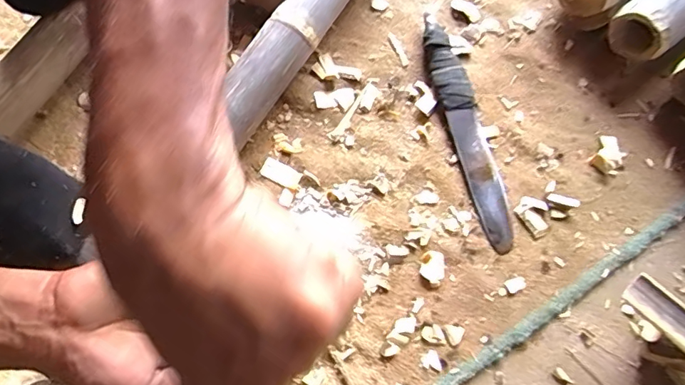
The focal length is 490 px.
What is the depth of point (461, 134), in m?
0.518
